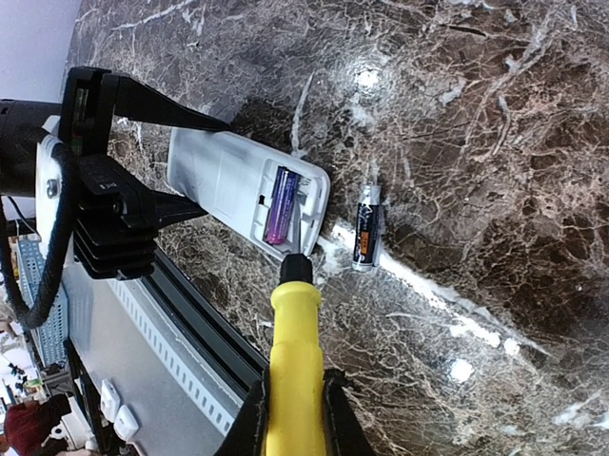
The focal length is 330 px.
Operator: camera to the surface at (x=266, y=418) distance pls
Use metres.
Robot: approx. 0.070 metres
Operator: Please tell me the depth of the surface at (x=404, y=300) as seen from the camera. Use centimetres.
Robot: approx. 15.1 centimetres
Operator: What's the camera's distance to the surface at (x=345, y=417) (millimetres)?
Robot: approx. 69 millimetres
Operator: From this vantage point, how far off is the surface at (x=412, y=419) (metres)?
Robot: approx. 0.153 metres
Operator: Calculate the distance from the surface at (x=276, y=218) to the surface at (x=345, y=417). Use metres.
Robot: approx. 0.119 metres
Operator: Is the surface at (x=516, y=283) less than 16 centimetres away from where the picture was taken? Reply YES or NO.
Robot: YES
